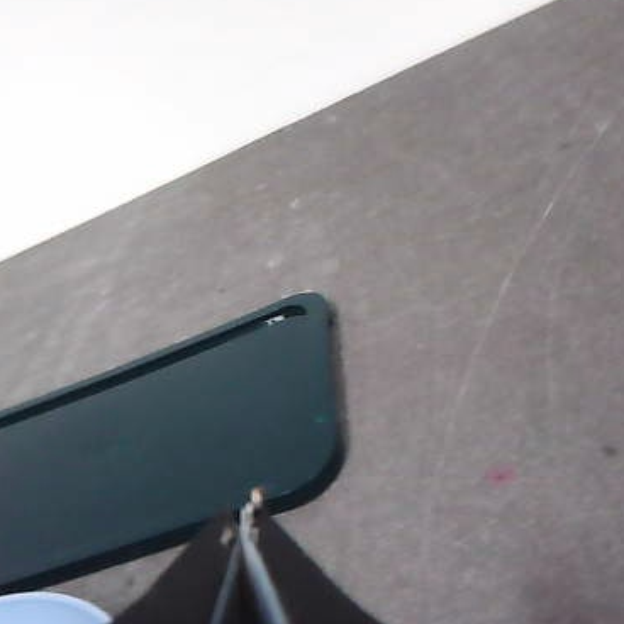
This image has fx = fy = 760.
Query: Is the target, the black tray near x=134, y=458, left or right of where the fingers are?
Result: left
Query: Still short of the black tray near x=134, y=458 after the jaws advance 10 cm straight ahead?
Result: yes
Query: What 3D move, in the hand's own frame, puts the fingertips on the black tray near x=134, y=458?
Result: 5.4 cm left, 10.7 cm down and 24.4 cm forward
